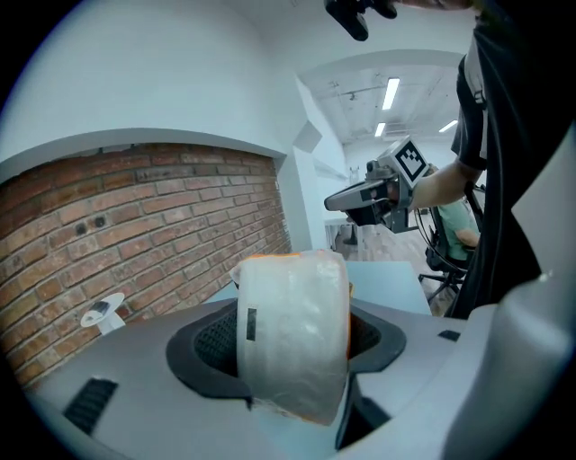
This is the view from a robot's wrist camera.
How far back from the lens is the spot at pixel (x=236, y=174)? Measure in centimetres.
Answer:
About 70.3 cm from the camera.
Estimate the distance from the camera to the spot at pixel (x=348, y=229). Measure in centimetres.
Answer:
Approximately 297.6 cm.
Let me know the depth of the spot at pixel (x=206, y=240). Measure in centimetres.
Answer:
I'd say 55.0 cm.
